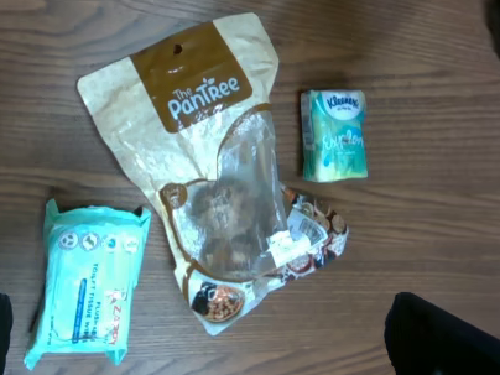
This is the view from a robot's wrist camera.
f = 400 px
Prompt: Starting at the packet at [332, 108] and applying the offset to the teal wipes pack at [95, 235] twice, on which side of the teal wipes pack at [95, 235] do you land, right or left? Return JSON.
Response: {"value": "left"}

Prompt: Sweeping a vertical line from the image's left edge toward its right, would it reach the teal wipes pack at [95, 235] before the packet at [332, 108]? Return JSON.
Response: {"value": "yes"}

